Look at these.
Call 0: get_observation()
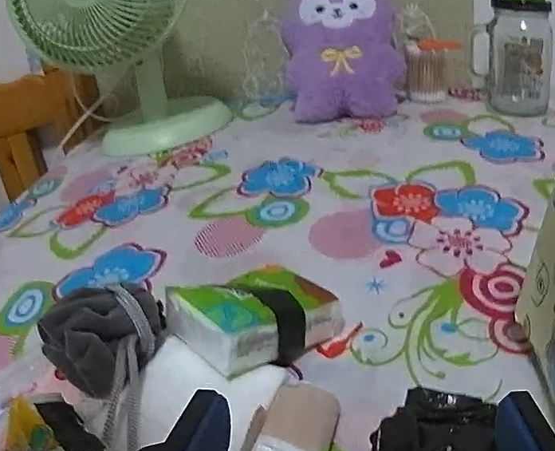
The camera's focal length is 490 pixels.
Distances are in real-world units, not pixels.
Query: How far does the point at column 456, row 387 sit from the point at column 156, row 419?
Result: 13.3 cm
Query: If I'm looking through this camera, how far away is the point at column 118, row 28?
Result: 46.0 cm
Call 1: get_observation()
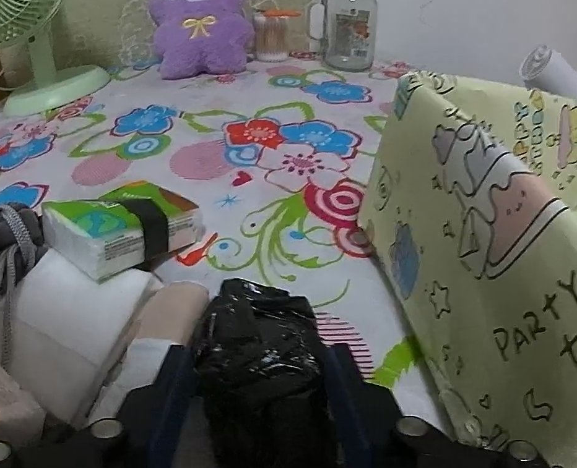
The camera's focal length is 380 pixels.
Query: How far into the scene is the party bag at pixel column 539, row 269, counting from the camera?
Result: 8.1 cm
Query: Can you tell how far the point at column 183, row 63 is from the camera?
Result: 45.9 cm
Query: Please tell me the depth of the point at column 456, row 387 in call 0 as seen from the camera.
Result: 20.4 cm
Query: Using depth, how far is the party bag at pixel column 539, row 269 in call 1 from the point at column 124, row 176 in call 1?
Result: 27.1 cm
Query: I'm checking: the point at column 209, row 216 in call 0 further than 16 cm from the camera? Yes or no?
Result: yes
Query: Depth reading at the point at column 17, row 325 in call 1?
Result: 12.9 cm
